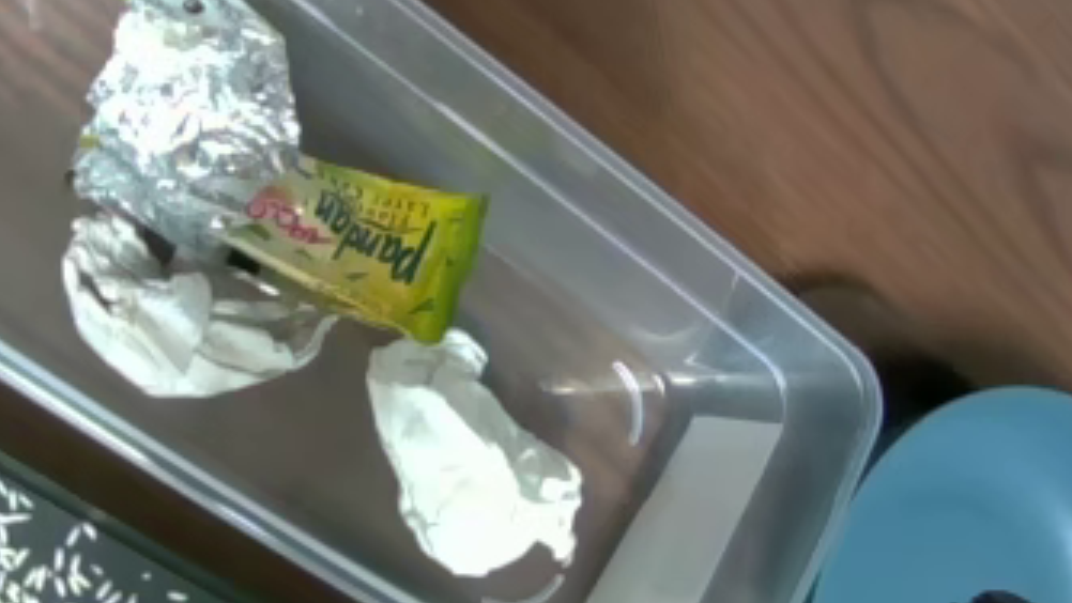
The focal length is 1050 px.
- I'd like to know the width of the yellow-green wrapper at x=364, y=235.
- Approximately 0.068 metres.
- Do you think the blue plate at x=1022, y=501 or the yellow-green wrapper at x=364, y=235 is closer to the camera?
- The yellow-green wrapper is closer to the camera.
